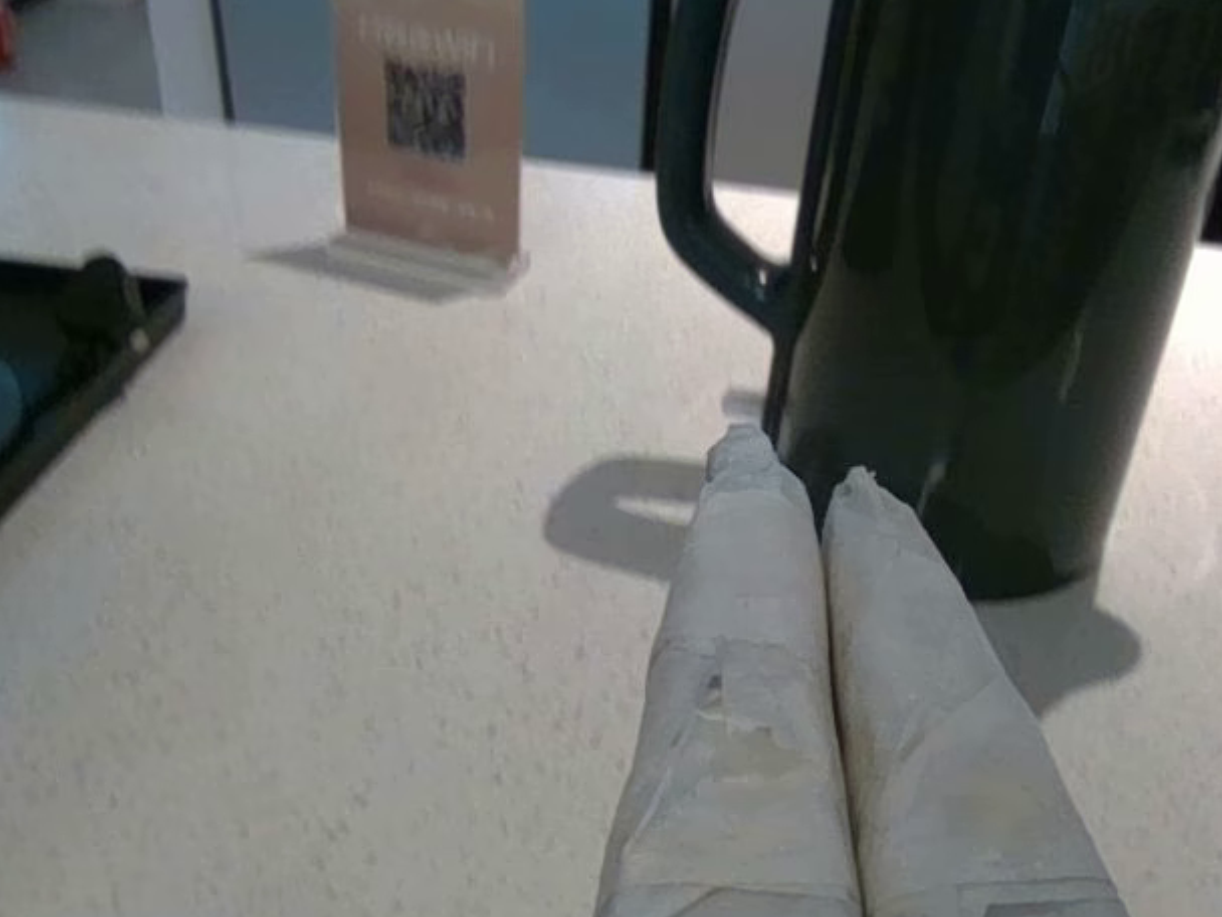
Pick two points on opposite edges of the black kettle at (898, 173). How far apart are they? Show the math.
True span: about 19.1 cm
Edge pixels: (662, 79), (1181, 285)
Span in pixels = sqrt((1181 - 662)^2 + (285 - 79)^2) = 558 px
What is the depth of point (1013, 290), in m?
0.41
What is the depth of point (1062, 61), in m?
0.37
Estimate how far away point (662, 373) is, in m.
0.60
